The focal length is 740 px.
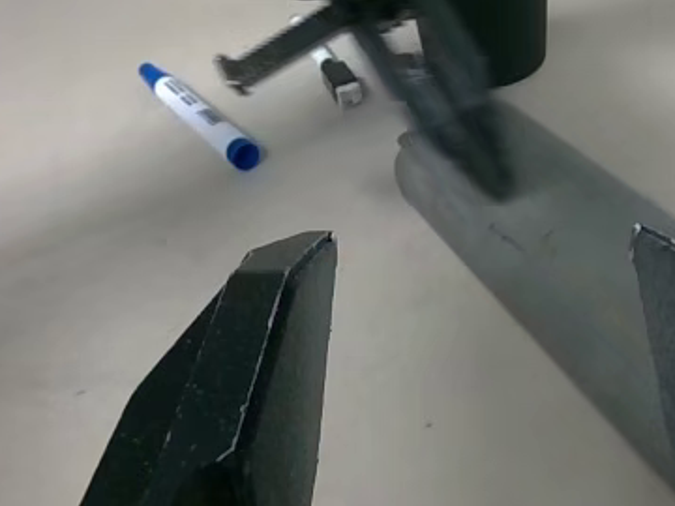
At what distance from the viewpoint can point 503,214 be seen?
22.1 cm

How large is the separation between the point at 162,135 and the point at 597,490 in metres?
0.252

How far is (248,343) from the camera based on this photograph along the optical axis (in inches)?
2.87

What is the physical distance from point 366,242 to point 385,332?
0.044 metres

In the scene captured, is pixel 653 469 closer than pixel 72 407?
Yes

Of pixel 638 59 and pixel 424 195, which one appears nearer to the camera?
pixel 424 195

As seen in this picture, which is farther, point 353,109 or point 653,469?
point 353,109

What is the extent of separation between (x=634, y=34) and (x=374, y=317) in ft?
0.661

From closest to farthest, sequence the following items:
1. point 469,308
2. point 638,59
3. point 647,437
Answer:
point 647,437 < point 469,308 < point 638,59

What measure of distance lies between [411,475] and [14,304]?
0.167 m

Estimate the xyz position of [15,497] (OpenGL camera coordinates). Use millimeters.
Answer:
(-90, -69, -222)

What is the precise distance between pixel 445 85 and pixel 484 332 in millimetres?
77

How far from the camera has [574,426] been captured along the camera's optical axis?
19.9 centimetres

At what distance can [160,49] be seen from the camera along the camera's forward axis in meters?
0.425

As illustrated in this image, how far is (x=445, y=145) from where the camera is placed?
0.222m

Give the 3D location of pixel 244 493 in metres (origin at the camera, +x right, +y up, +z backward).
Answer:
(-0.008, -0.020, -0.065)

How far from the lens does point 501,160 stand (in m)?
0.224

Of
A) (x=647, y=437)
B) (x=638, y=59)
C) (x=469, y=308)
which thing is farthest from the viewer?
(x=638, y=59)

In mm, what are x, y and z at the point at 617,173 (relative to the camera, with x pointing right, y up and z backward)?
(102, 29, -260)

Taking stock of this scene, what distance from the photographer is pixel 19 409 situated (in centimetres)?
24.6

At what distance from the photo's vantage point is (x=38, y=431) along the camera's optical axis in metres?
0.238

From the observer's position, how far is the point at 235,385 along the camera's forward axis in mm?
69

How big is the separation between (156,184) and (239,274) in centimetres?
25.4
